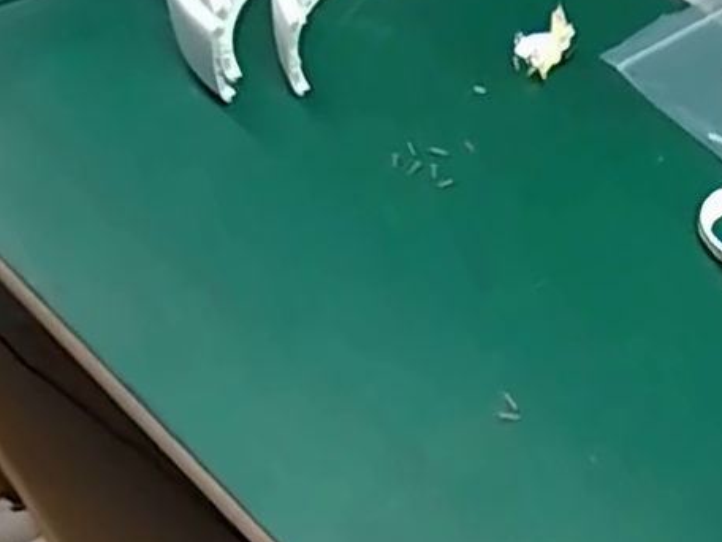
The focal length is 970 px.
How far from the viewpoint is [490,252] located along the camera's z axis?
41.2 centimetres

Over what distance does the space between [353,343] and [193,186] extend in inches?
4.17

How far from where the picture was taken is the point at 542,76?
0.481 m

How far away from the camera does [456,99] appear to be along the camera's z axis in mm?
462

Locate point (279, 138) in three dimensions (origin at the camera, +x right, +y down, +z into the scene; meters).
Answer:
(-0.035, -0.058, 0.460)

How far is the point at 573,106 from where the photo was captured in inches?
18.50

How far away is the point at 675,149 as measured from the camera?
45.1 centimetres

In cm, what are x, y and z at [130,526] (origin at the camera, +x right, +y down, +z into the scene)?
(-18.4, 20.7, 77.7)

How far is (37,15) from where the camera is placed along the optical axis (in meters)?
0.481

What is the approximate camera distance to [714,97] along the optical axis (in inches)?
18.40

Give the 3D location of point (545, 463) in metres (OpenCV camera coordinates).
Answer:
(0.069, 0.072, 0.350)

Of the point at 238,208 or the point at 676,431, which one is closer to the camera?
the point at 676,431

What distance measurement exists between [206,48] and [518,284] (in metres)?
0.169

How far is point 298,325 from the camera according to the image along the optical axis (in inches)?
16.11

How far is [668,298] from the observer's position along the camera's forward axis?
39.2cm

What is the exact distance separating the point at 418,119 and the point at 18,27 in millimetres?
186

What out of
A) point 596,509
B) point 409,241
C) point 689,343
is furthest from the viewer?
point 409,241

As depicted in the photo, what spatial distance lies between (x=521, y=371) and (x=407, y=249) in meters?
0.080

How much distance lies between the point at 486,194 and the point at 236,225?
0.360 ft

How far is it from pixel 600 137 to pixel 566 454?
0.561 ft

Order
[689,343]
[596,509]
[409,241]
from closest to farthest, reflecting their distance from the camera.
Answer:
[596,509], [689,343], [409,241]

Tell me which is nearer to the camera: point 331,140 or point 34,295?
point 34,295

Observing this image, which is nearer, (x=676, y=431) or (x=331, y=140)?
(x=676, y=431)
